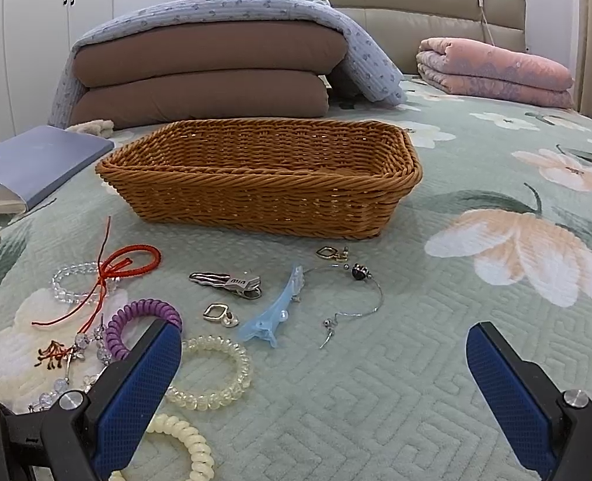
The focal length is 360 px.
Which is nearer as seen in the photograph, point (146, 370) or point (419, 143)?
point (146, 370)

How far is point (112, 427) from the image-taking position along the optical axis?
0.212 feet

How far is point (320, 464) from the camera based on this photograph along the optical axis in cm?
13.6

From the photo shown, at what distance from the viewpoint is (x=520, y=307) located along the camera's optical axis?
0.210 m

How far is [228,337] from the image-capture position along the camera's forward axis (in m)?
0.207

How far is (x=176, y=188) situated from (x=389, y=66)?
25.56 inches

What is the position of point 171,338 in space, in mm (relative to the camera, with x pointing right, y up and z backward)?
(-38, -30, -103)

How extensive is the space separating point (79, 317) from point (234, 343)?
119 millimetres

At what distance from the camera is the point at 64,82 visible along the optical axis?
2.222 feet

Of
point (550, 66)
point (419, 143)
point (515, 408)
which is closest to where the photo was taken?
point (515, 408)

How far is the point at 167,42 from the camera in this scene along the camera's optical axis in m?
0.650

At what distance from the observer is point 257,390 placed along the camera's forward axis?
0.569ft

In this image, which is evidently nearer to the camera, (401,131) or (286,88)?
(401,131)

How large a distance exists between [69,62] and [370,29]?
4.608 ft

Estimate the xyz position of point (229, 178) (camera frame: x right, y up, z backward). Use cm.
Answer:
(-4.9, 4.5, -25.8)

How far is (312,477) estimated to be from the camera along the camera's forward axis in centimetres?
13.1

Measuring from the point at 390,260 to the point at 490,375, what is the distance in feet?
0.595

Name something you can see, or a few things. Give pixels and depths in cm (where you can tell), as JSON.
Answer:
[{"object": "cream coil tie", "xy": [171, 474]}, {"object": "blue hair clip", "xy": [279, 316], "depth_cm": 21.1}, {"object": "brown wicker basket", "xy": [264, 179], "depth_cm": 25.3}, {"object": "floral quilt", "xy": [445, 389], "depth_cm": 16.5}, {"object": "silver clip", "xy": [226, 282], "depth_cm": 24.0}]
